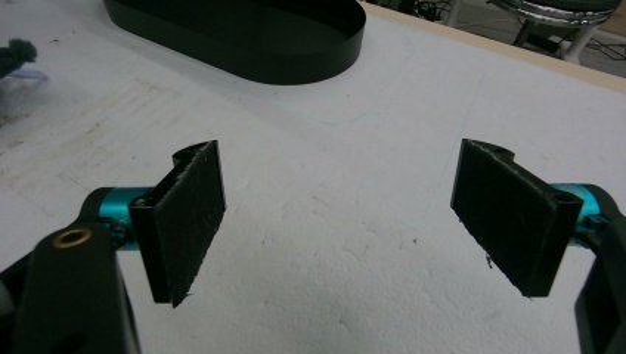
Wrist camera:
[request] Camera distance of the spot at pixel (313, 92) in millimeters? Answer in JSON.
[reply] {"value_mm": 270}
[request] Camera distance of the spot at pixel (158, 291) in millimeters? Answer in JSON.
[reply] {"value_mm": 75}
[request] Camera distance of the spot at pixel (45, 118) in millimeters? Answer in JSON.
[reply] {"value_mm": 234}
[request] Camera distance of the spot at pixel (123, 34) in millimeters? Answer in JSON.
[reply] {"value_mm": 318}
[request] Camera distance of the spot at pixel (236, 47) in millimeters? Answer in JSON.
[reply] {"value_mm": 261}
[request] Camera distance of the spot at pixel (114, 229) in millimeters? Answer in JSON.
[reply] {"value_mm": 78}
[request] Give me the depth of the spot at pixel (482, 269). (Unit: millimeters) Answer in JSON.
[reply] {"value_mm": 172}
